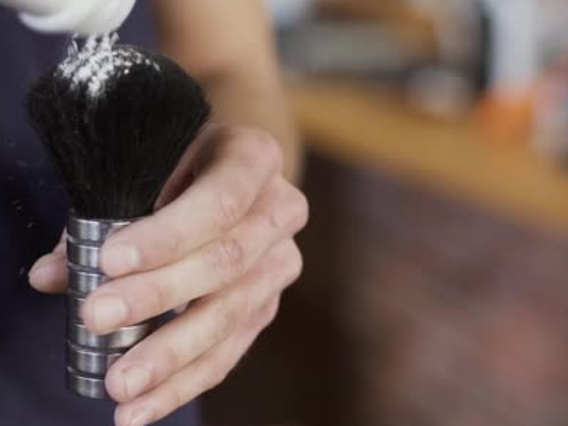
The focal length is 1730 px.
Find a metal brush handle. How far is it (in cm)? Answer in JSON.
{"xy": [80, 287], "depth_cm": 71.1}
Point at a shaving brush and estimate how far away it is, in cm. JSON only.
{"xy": [109, 170], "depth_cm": 71.9}
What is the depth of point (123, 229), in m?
0.708
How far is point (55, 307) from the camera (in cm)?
80.2
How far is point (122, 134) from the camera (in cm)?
72.2
